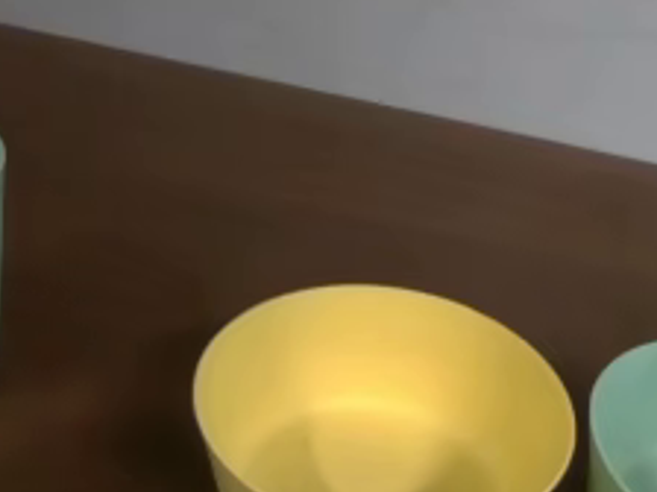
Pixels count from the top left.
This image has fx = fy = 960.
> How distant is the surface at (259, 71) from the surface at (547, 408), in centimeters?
37.5
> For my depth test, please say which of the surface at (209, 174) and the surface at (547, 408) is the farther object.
surface at (209, 174)
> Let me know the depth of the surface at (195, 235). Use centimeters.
46.1
